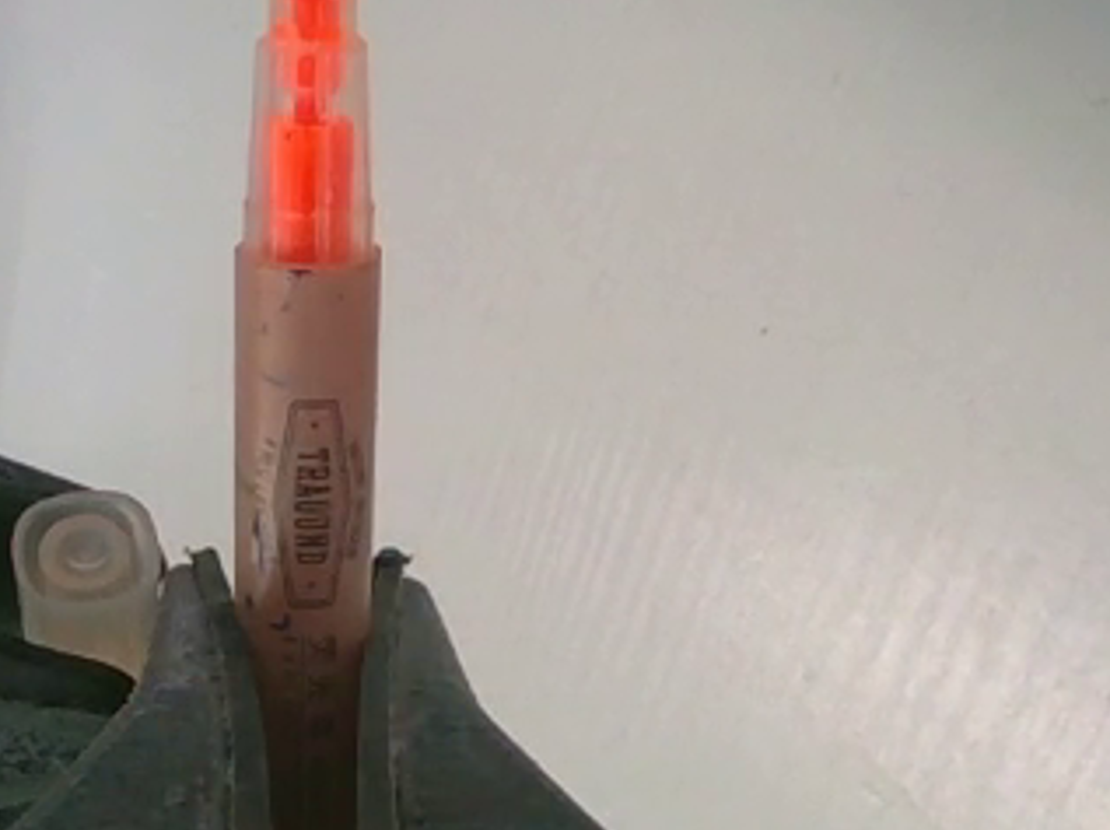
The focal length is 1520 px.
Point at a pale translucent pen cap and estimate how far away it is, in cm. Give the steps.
Location: (82, 548)
Endpoints: (72, 653), (97, 491)
Apparent span = √((97 − 72)² + (653 − 491)²) = 164 px
True span ≈ 1.5 cm
Distance from the camera = focal length × true span / apparent span = 1520 × 1.5 / 164 = 13.9 cm
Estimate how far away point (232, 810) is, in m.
0.088
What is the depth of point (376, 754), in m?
0.096
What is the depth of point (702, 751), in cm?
25.2
